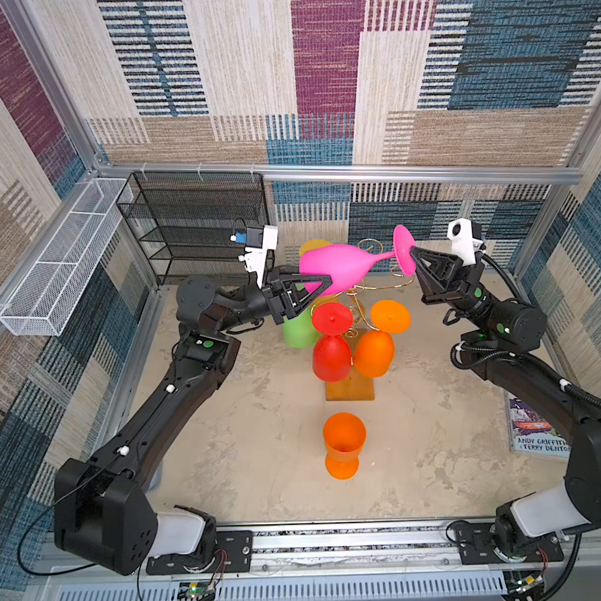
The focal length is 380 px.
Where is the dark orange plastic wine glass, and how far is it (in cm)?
(344, 435), 79.6 cm
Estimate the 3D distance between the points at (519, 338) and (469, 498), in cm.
44.7
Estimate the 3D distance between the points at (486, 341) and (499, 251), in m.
0.718
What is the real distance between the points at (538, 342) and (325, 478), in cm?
53.2
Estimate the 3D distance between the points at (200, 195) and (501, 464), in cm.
100.8
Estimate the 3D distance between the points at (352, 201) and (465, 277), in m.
0.583
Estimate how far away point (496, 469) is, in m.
0.853
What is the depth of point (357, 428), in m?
0.749
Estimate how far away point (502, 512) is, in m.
0.688
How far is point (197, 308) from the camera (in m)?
0.514
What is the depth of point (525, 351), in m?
0.558
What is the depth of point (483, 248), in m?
0.641
